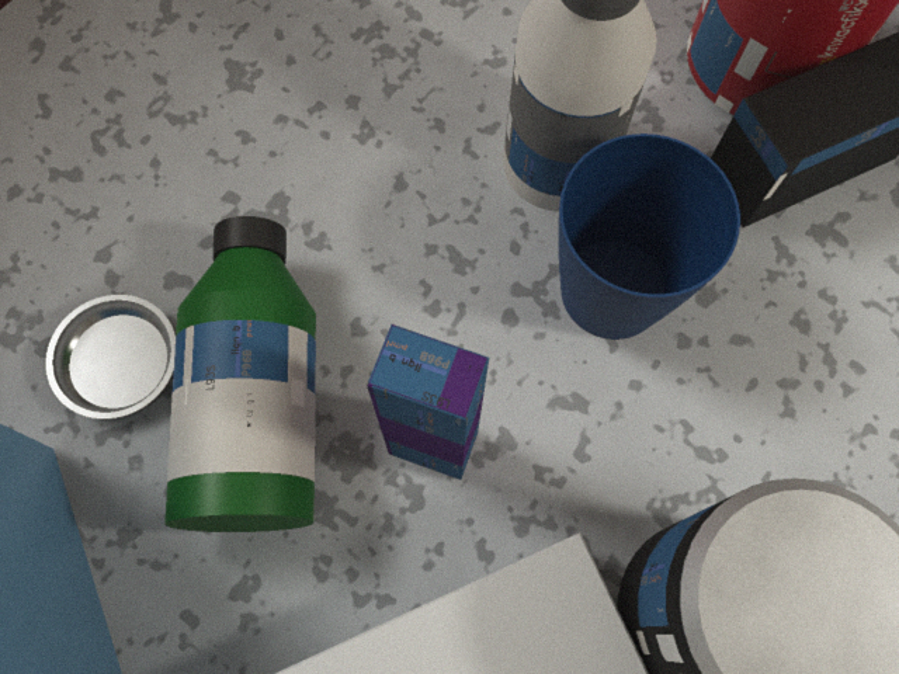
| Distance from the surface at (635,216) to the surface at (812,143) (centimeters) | 7.5 |
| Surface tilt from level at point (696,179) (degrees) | 84 |
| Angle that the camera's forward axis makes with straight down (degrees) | 18 |
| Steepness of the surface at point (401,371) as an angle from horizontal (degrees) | 0 |
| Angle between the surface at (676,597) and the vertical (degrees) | 2 |
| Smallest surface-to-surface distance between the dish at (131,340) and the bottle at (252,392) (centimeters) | 0.9 |
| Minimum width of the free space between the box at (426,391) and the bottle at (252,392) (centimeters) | 2.7 |
